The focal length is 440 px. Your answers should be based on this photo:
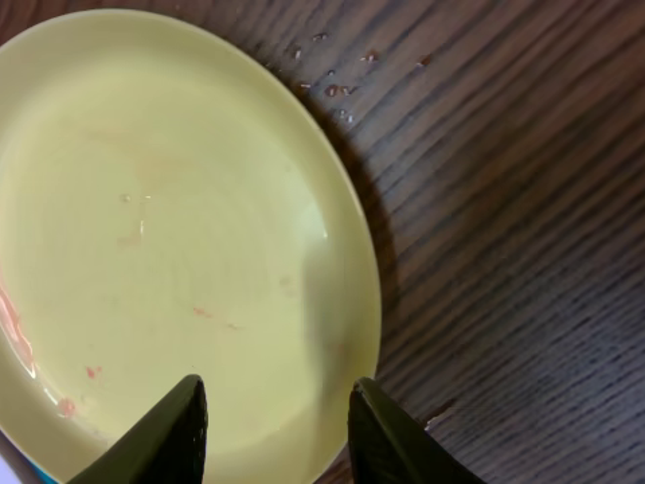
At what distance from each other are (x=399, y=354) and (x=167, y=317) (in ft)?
0.291

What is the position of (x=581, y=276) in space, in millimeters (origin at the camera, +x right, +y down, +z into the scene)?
(73, 10, 132)

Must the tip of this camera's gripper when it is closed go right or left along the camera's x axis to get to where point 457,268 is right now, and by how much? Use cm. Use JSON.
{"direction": "right", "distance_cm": 5.1}

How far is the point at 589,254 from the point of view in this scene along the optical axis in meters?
0.130

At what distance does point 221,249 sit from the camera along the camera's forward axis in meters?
0.155

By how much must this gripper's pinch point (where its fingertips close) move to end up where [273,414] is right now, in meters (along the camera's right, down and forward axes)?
(-0.008, 0.030, 0.068)

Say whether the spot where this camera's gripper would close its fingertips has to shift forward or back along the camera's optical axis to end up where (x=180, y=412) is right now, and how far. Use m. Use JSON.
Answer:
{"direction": "back", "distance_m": 0.021}

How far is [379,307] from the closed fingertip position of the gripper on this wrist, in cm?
5.5

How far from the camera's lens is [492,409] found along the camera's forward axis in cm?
14.4

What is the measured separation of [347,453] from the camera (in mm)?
160

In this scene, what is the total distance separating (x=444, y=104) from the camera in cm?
13.1

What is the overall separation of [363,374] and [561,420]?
0.060 meters

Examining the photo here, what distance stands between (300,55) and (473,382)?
0.117 m

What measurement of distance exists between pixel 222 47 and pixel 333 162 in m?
0.050

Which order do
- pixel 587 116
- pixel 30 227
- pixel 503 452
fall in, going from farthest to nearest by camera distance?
pixel 30 227 → pixel 503 452 → pixel 587 116

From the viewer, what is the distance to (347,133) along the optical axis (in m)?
0.139

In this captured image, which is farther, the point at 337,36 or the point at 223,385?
the point at 223,385

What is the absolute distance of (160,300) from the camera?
166 millimetres

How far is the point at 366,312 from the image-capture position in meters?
0.143

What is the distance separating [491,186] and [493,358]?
0.175 ft

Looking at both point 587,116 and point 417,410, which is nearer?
point 587,116

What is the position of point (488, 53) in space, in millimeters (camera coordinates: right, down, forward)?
(46, -53, 126)

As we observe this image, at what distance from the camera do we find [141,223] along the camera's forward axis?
6.34 inches

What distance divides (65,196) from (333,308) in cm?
11.7

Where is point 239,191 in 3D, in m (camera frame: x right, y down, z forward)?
(-0.029, -0.018, 0.150)

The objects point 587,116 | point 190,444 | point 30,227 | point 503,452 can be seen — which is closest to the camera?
point 190,444

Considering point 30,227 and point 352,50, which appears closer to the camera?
point 352,50
